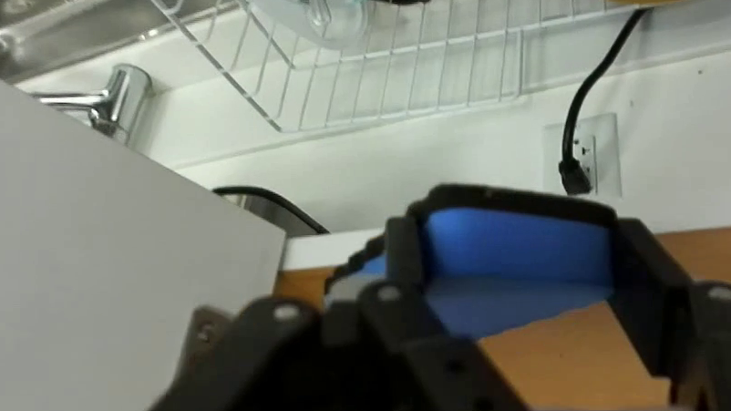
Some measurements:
distance camera the spot at pixel 613,198
Report lengths in inches. Leave out the unit. Answer: 24.3
which of the spot at pixel 694,21 and the spot at pixel 561,332 does the camera see from farther away Answer: spot at pixel 694,21
What depth would a depth sensor at the camera report for the spot at pixel 235,183? Report lengths in inches. Leave out the unit. Answer: 35.0
Is the spot at pixel 175,124 more than 20 in from where the picture was taken? Yes or no? Answer: Yes.
What's the as-the-crow-flies distance from the spot at pixel 613,198 to the spot at pixel 235,183? Report lengths in inches. Leave out the unit. Answer: 19.2
Camera distance of the spot at pixel 71,145? Report lengths in inches. Leave out the unit. Answer: 11.1
What distance is the spot at pixel 67,51 from the camera at? Report lengths in inches. Leave out the unit. Answer: 43.0
